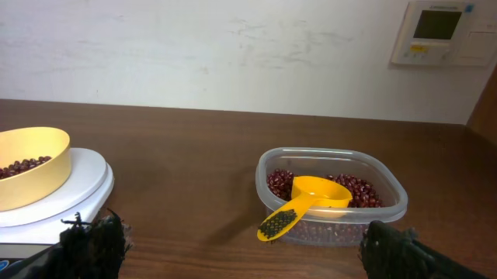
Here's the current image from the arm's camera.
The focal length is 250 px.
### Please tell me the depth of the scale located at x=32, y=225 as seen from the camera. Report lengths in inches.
~10.6 in

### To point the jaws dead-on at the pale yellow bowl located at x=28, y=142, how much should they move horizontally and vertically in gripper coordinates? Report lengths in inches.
11.5 in left / 2.8 in down

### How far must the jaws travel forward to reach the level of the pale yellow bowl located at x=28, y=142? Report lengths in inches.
~8.9 in

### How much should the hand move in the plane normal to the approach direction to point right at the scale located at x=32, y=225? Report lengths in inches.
9.1 in left / 5.0 in down

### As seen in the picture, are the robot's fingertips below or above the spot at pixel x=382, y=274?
above

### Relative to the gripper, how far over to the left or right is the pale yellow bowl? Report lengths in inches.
11.5 in left

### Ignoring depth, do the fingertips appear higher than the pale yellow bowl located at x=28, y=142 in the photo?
no

